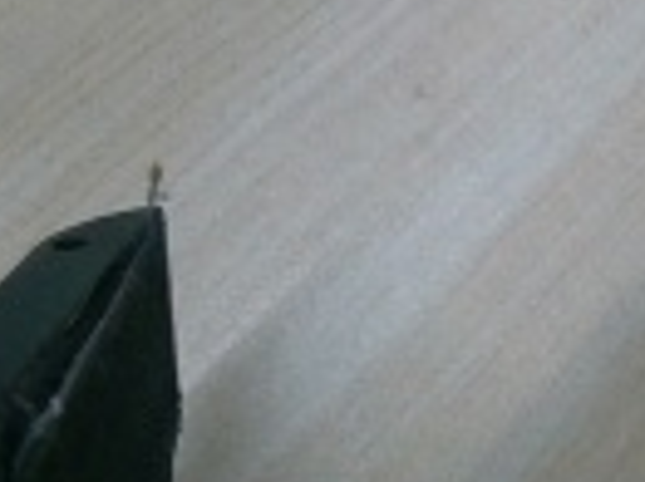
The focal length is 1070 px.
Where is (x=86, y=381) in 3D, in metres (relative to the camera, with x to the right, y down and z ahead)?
(-0.016, 0.010, 0.077)

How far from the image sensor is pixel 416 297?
122 millimetres

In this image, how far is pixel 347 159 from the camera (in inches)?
5.07

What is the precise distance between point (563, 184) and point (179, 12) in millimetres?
53

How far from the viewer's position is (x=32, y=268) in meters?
0.086

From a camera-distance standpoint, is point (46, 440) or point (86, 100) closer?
point (46, 440)

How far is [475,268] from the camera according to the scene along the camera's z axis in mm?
123

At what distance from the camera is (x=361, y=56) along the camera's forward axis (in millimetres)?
134

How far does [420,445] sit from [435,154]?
0.115 feet

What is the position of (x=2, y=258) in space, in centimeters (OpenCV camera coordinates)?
(-3.6, 0.2, 12.7)

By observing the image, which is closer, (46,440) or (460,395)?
(46,440)

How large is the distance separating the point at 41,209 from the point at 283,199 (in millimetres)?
28

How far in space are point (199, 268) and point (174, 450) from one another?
2.1 cm

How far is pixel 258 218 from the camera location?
0.127 m

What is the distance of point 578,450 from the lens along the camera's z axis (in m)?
0.114

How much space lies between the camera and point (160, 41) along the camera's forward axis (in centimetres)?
13.7

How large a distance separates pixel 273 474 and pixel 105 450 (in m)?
0.037

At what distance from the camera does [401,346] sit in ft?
0.393

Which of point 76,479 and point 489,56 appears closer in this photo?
point 76,479

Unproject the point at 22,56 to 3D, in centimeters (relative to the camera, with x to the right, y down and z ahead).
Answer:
(-3.7, -2.3, 13.7)
